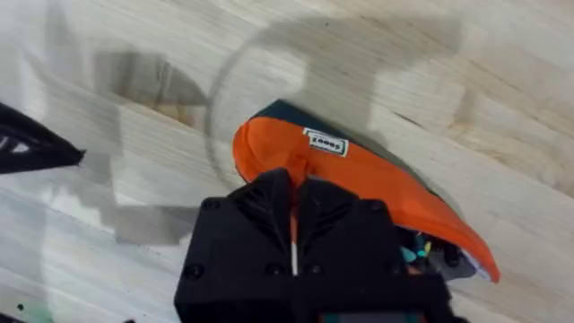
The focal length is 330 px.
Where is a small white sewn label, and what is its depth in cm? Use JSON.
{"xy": [334, 144], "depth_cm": 25.9}
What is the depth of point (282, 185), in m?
0.164
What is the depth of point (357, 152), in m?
0.260
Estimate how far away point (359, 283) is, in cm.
9.8
